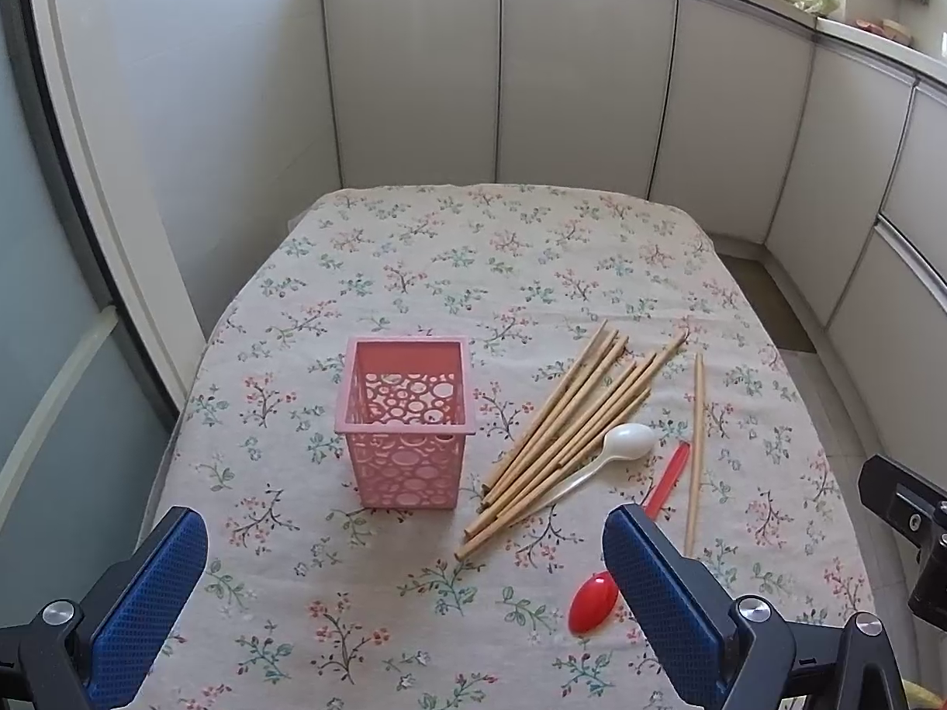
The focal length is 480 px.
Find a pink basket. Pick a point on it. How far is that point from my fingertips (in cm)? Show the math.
Where the fingertips would meet: at (405, 496), depth: about 13.1 cm
Pink basket: at (406, 406), depth: about 34.9 cm
Ahead = object depth - fingertip depth = 34.9 - 13.1 = 21.8 cm
Right of the fingertips: about 0.0 cm
Down from the fingertips: about -0.9 cm
Distance = sqrt(ahead^2 + right^2 + down^2) = sqrt(21.8^2 + 0.0^2 + (-0.9)^2) = 21.8 cm
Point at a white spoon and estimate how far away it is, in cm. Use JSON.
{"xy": [630, 441], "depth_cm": 34.4}
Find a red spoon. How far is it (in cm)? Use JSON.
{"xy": [596, 599], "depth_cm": 26.6}
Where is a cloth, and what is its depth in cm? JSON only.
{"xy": [346, 680], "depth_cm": 24.6}
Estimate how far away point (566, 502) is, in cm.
32.8
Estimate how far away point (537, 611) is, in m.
0.274
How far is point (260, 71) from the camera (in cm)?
67.6
